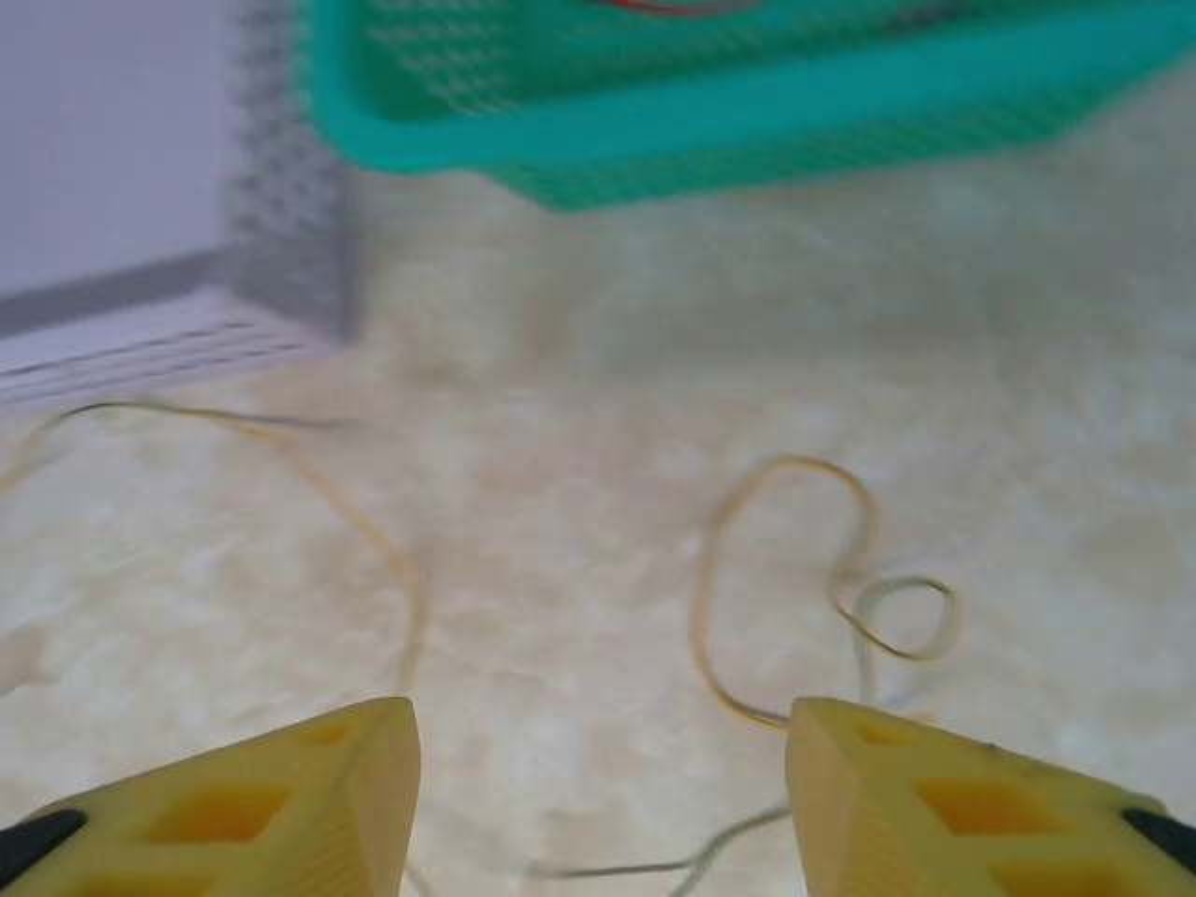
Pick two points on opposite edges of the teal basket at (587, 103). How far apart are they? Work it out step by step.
Real size ≈ 22.0 cm
Edges: (311, 104), (1097, 104)
Apparent size = 1097 − 311 = 786 px
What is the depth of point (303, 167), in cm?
26.6
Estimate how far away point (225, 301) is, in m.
0.21
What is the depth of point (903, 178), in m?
0.26
